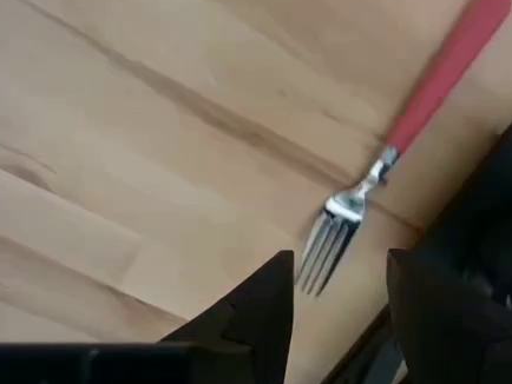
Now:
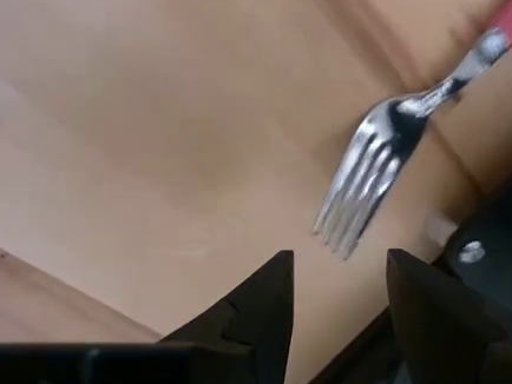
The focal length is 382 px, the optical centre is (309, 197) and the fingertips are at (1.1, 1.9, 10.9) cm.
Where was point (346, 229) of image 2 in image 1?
[316, 277]
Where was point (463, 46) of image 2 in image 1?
[375, 154]
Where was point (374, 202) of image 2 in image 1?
[336, 257]
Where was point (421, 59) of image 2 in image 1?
[350, 167]
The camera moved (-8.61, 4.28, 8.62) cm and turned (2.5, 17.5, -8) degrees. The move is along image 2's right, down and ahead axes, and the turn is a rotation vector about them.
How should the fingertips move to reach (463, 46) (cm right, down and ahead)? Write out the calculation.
In image 1: (375, 154)
Lens distortion: small
Corrected for the turn = (375, 154) rotated by (-2.5, -17.5, 8) degrees = (262, 172)
Shift in x = 262 − 463 = -201 px
Pixels from centre = 262 − 309 = -47 px
Depth = (focal length × move right − pixels from centre × move ahead) ÷ shift = (382 × (-8.61) − (-47) × 8.62) ÷ (-201) = (-3289.02 − (-405.14)) ÷ (-201) = -2883.88 ÷ (-201) = 14.3 cm
Right of the camera = (x − centre x) × depth ÷ focal length = (463 − 309) × 14.3 ÷ 382 = 5.8 cm
Down from the camera = (y − centre y) × depth ÷ focal length = (46 − 197) × 14.3 ÷ 382 = -5.7 cm
From the fingertips = (right, down, depth) − fingertips = (5.8, -5.7, 14.3) − (1.1, 1.9, 10.9) = (4.7, -7.6, 3.4) cm
Between the fingers? no
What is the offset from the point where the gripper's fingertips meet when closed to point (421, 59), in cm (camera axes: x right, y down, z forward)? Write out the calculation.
In image 1: (350, 167)
Lens distortion: small
Corrected for the turn = (350, 167) rotated by (-2.5, -17.5, 8) degrees = (235, 181)
Shift in x = 235 − 421 = -186 px
Pixels from centre = 235 − 309 = -74 px
Depth = (focal length × move right − pixels from centre × move ahead) ÷ shift = (382 × (-8.61) − (-74) × 8.62) ÷ (-186) = (-3289.02 − (-637.88)) ÷ (-186) = -2651.14 ÷ (-186) = 14.3 cm
Right of the camera = (x − centre x) × depth ÷ focal length = (421 − 309) × 14.3 ÷ 382 = 4.2 cm
Down from the camera = (y − centre y) × depth ÷ focal length = (59 − 197) × 14.3 ÷ 382 = -5.2 cm
From the fingertips = (right, down, depth) − fingertips = (4.2, -5.2, 14.3) − (1.1, 1.9, 10.9) = (3.1, -7.1, 3.4) cm
Between the fingers? no
